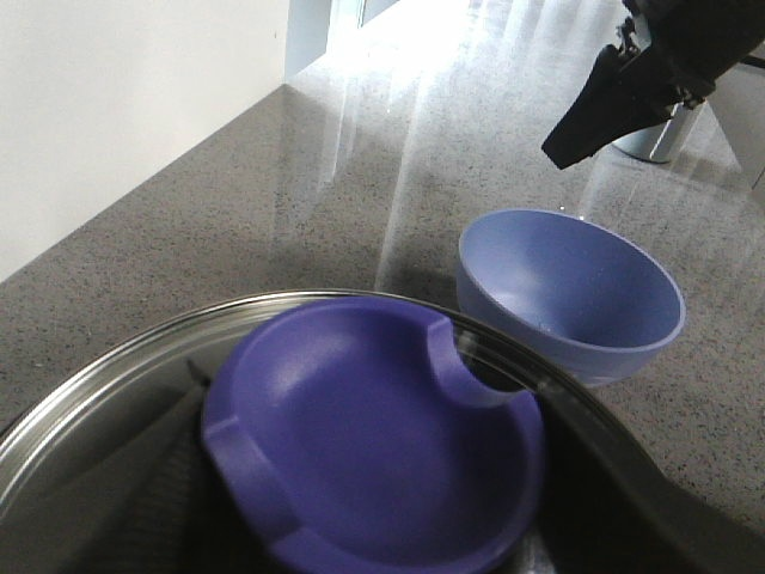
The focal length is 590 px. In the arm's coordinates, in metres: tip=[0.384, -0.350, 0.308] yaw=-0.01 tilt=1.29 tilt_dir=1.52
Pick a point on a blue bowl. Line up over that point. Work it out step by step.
Blue bowl: pixel (548, 278)
Going straight down, the gripper lands at: (381, 430)
Gap right in the picture: about 0.153 m
Gap up in the picture: about 0.278 m
Picture right, in the arm's axes = (cos(yaw), sin(yaw)) = (cos(-0.01), sin(-0.01)) = (1.000, -0.010)
Picture up, in the arm's axes = (-sin(yaw), cos(yaw)) = (0.010, 1.000)
Move = gap right * picture right + gap up * picture up = 0.153 * (1.000, -0.010) + 0.278 * (0.010, 1.000) = (0.156, 0.276) m
Target = tip + move = (0.384, -0.350) + (0.156, 0.276) = (0.540, -0.074) m
Length of the move = sqrt(0.156^2 + 0.276^2) = 0.317 m
Lined up to begin with (within 0.02 m)? 0.317 >= 0.02, so no
